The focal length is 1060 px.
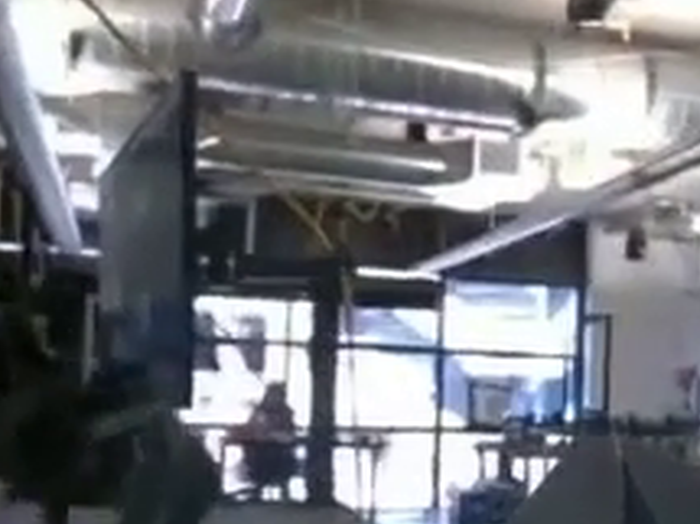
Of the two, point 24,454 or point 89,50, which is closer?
point 24,454

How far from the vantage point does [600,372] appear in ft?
16.664

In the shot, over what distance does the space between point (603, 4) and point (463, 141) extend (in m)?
1.316

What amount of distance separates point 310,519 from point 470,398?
3774 mm

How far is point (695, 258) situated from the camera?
5.197 meters

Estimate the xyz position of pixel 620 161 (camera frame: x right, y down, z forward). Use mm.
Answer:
(1392, -520, 5331)

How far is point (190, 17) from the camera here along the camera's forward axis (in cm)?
448.6

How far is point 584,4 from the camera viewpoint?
14.260 ft

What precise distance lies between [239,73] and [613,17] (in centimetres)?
165.4

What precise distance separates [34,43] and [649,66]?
2.623m

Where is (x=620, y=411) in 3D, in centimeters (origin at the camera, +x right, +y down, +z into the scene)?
(132.6, 73.2, 501.1)

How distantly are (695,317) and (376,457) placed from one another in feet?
5.686

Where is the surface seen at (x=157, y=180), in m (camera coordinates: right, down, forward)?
(-0.208, -0.088, 1.246)

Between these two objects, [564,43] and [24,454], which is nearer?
[24,454]

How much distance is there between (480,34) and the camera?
15.871ft

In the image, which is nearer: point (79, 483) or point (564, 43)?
point (79, 483)

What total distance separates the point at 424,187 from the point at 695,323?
1543 mm

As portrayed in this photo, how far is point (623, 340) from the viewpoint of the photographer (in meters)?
5.118

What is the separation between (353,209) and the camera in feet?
18.329

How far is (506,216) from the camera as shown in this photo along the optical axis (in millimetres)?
5472

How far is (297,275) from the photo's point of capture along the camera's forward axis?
1.699 m
